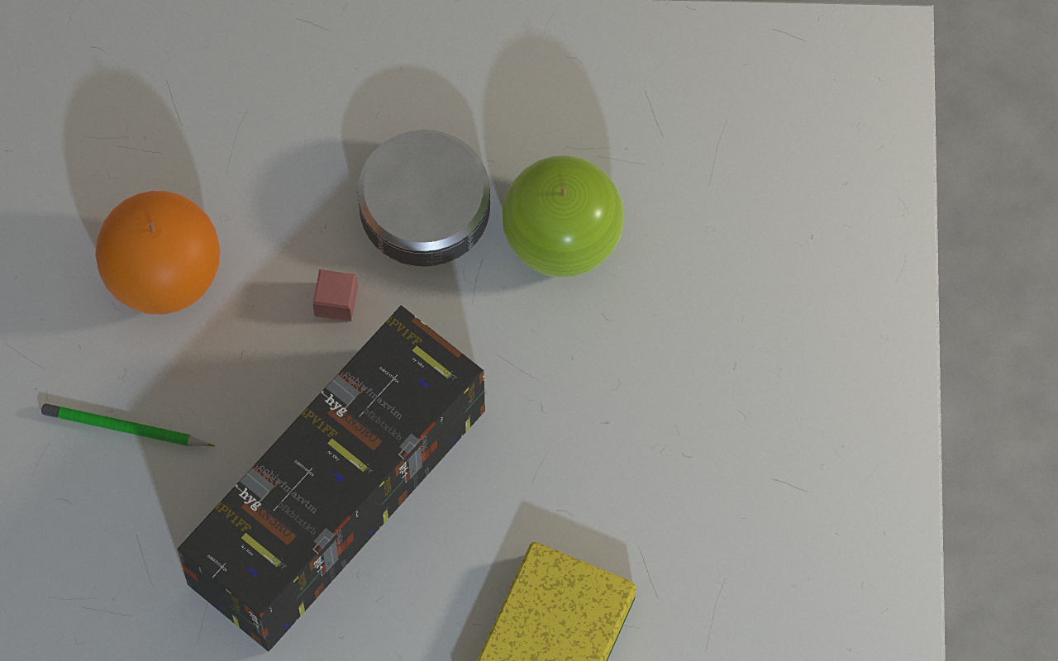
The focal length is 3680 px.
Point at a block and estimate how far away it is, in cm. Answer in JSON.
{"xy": [335, 295], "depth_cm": 234.6}
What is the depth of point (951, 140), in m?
3.225
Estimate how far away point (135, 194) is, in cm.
234.2
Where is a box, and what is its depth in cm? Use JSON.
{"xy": [333, 477], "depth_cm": 224.8}
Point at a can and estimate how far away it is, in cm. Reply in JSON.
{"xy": [424, 197], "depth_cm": 235.9}
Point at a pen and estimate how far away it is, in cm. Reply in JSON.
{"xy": [121, 425], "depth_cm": 233.2}
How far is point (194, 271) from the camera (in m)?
2.317
